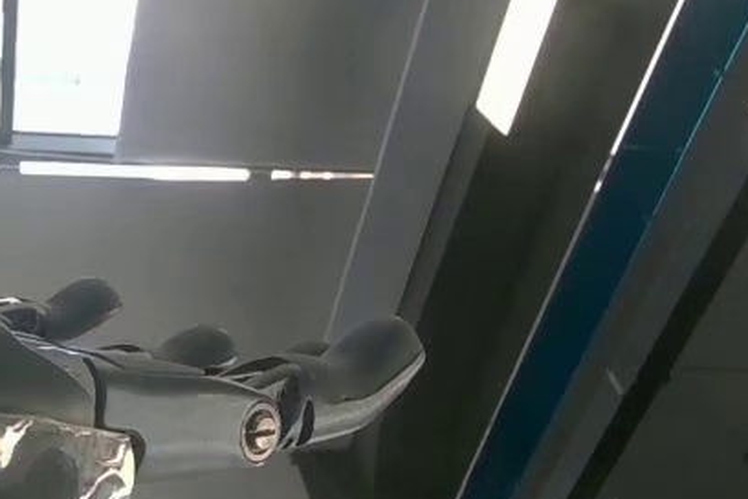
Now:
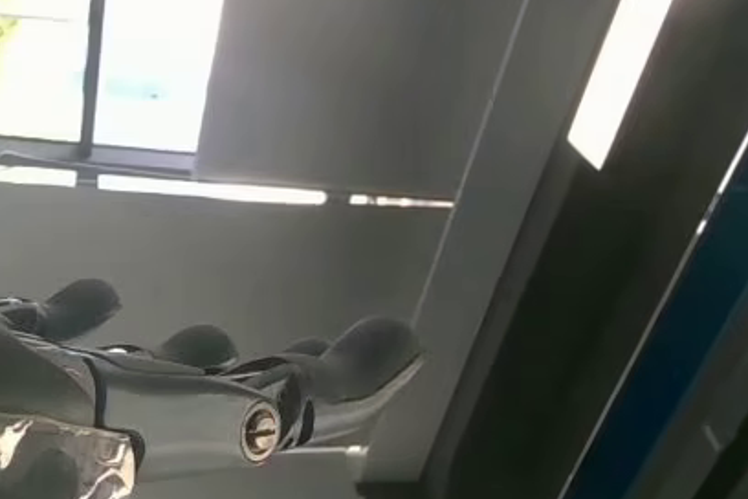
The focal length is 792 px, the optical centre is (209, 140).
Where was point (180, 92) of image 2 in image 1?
[100, 75]
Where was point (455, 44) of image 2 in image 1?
[369, 20]
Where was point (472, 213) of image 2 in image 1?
[390, 183]
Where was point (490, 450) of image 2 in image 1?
[416, 411]
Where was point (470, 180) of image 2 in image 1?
[388, 152]
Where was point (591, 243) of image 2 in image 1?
[502, 207]
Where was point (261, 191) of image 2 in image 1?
[185, 171]
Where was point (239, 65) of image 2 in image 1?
[158, 46]
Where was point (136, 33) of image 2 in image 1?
[53, 17]
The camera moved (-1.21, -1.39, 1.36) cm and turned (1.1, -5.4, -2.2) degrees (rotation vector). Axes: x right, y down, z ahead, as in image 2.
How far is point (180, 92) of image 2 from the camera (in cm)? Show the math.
In image 1: (100, 75)
Lens distortion: small
Without the rotation = (100, 75) rotated by (-1.1, 5.4, 2.2) degrees = (178, 88)
Disparity in y = 88 - 92 = -4 px, too small to triangulate
Estimated depth ≈ 310.6 cm
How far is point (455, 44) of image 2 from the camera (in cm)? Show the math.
In image 1: (369, 20)
Lens distortion: small
Without the rotation = (369, 20) rotated by (-1.1, 5.4, 2.2) degrees = (452, 41)
Disparity in x = 452 - 455 = -3 px, too small to triangulate
Estimated depth ≈ 293.9 cm
